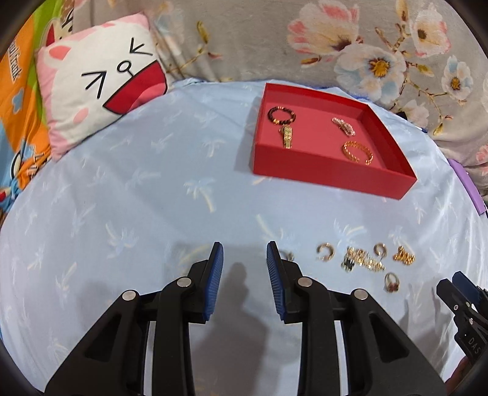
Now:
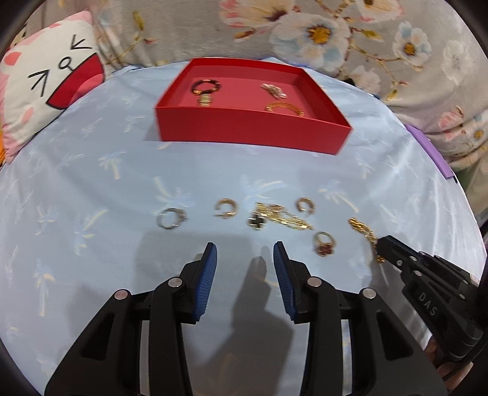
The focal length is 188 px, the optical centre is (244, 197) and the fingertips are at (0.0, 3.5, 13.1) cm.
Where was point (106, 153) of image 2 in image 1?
[191, 178]
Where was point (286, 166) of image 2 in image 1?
[364, 211]
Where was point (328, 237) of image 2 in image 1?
[394, 277]
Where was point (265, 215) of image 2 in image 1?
[353, 259]
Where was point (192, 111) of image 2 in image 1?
[286, 151]
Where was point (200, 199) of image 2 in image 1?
[303, 242]
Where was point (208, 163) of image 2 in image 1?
[302, 205]
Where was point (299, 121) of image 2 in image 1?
[376, 172]
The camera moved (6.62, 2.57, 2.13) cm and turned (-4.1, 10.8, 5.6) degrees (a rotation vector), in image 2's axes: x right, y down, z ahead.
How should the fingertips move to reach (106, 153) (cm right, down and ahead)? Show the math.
Same point in image 1: (191, 178)
Lens distortion: too large to triangulate
Depth ~ 18.6 cm
Right of the camera ~ -17.5 cm
Down from the camera ~ -5.6 cm
From the fingertips = (right, down, depth) - fingertips = (-17.5, -5.6, 18.6) - (0.0, 3.5, 13.1) = (-17.5, -9.1, 5.5) cm
Is that point where the fingertips would close? no
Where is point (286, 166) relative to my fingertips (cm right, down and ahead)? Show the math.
Same point in image 1: (364, 211)
Lens distortion: too large to triangulate
Depth ~ 20.8 cm
Right of the camera ~ 4.8 cm
Down from the camera ~ -3.6 cm
From the fingertips = (right, down, depth) - fingertips = (4.8, -3.6, 20.8) - (0.0, 3.5, 13.1) = (4.8, -7.1, 7.7) cm
Is that point where the fingertips would close? no
